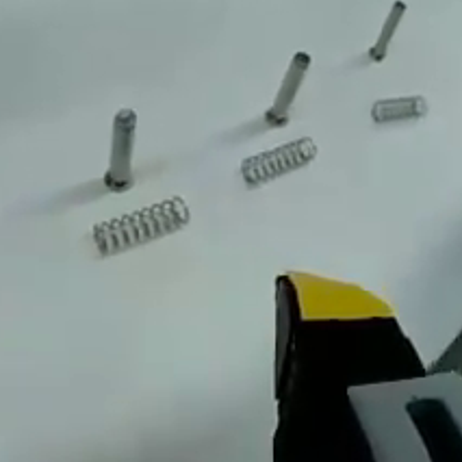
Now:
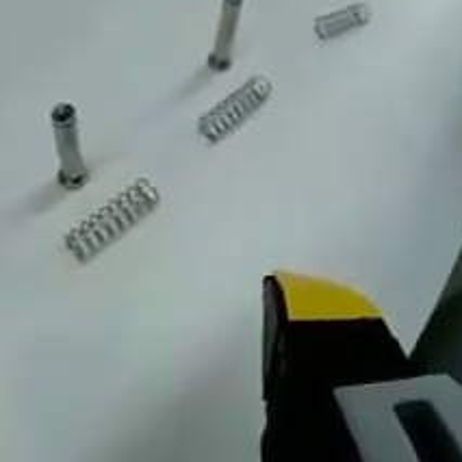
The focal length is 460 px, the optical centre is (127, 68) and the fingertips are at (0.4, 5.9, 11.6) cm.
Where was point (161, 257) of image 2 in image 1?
[181, 270]
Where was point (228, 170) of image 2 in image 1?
[260, 211]
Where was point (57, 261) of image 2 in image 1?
[81, 250]
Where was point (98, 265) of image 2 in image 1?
[119, 263]
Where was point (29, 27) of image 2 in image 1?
[112, 44]
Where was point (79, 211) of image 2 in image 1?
[113, 210]
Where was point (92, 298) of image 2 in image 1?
[110, 292]
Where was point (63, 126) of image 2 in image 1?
[123, 130]
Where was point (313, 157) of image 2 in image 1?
[337, 221]
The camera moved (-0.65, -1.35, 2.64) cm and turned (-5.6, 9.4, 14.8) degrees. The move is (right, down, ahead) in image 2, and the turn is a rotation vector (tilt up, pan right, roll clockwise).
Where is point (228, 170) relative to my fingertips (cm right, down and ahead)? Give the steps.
In image 1: (260, 211)
Lens distortion: too large to triangulate
Estimated depth ≈ 25.1 cm
Right of the camera ≈ 5.8 cm
Down from the camera ≈ 5.7 cm
Offset = (right, down, depth) − fingertips = (5.8, 5.7, 25.1) − (0.4, 5.9, 11.6) = (5.4, -0.2, 13.5) cm
Between the fingers? no
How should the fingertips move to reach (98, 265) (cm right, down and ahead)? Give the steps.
In image 1: (119, 263)
Lens distortion: noticeable, but triangulation still works here
With the camera's turn undone = (119, 263) rotated by (5.6, -9.4, -14.8) degrees = (89, 219)
Disparity in y = 219 − 265 = -46 px
Pixels from centre = 219 − 68 = 151 px
Depth = (focal length × move down − pixels from centre × move ahead) ÷ disparity = (460 × (-1.35) − 151 × 2.64) ÷ (-46) = (-621 − 398.64) ÷ (-46) = -1019.64 ÷ (-46) = 22.2 cm
Right of the camera ≈ -1.5 cm
Down from the camera ≈ 10.2 cm
Offset = (right, down, depth) − fingertips = (-1.5, 10.2, 22.2) − (0.4, 5.9, 11.6) = (-1.9, 4.3, 10.6) cm
Between the fingers? no
